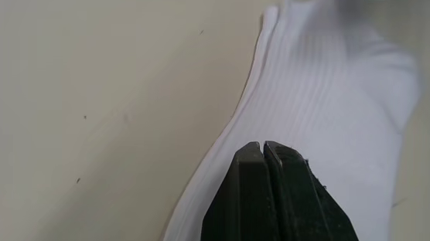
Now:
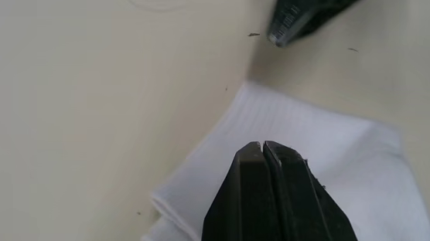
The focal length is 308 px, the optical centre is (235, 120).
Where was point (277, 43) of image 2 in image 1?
moved
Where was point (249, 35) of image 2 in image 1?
out of view
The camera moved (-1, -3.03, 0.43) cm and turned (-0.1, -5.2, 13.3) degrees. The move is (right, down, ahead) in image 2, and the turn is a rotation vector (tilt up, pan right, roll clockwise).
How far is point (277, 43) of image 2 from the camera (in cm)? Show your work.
Same point in image 1: it moved, so can't triangulate
Estimated depth ≈ 12.0 cm
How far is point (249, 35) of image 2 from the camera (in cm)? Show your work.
Same point in image 1: out of view, so can't triangulate
Estimated depth ≈ 19.1 cm
